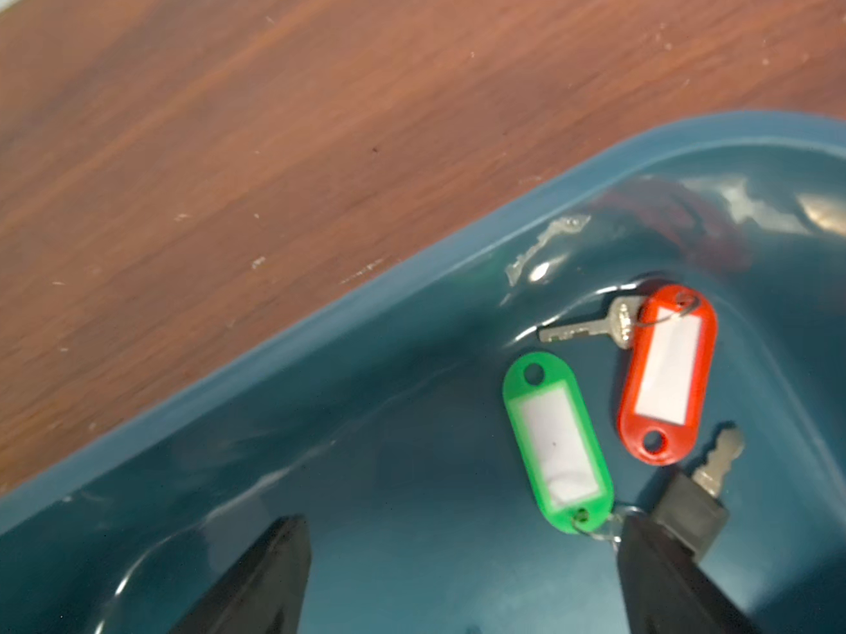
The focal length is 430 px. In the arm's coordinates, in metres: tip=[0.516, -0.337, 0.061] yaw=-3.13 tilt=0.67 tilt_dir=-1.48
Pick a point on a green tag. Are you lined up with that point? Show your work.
Green tag: at (567, 471)
Spot straight below the gripper: (461, 487)
Gap right in the image ≈ 0.029 m
Gap up in the image ≈ 0.006 m
Image right, in the arm's axes = (cos(yaw), sin(yaw)) = (cos(-3.13), sin(-3.13)) = (-1.000, -0.012)
Image up, in the arm's axes = (-sin(yaw), cos(yaw)) = (0.012, -1.000)
Move = gap right · image right + gap up · image up = 0.029 · (-1.000, -0.012) + 0.006 · (0.012, -1.000) = (-0.029, -0.006) m
Target = tip + move = (0.516, -0.337) + (-0.029, -0.006) = (0.487, -0.343) m
Distance to move = √((-0.029)² + (-0.006)²) = 0.030 m
Lined up (within 0.02 m)? 0.030 ≥ 0.02, so no
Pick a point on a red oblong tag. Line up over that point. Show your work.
Red oblong tag: at (674, 335)
Spot straight below the gripper: (461, 487)
Gap right in the image ≈ 0.059 m
Gap up in the image ≈ 0.040 m
Image right, in the arm's axes = (cos(yaw), sin(yaw)) = (cos(-3.13), sin(-3.13)) = (-1.000, -0.012)
Image up, in the arm's axes = (-sin(yaw), cos(yaw)) = (0.012, -1.000)
Move = gap right · image right + gap up · image up = 0.059 · (-1.000, -0.012) + 0.040 · (0.012, -1.000) = (-0.059, -0.041) m
Target = tip + move = (0.516, -0.337) + (-0.059, -0.041) = (0.457, -0.378) m
Distance to move = √((-0.059)² + (-0.041)²) = 0.072 m
Lined up already (within 0.02 m)? 0.072 ≥ 0.02, so no
